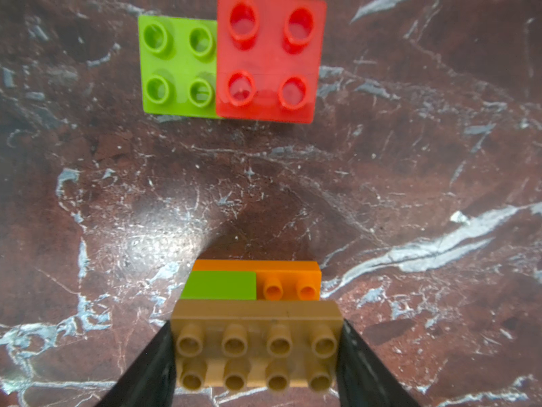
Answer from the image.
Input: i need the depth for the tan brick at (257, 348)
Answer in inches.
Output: Somewhere near 3.4 in.
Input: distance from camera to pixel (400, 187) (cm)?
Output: Pixel (400, 187) sits about 11.5 cm away.
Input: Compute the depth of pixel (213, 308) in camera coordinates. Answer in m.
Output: Looks like 0.085 m.
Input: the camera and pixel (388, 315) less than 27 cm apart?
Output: yes
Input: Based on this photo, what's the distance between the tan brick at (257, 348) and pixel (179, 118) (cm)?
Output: Looks like 9.4 cm.
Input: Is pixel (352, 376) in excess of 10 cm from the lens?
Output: no
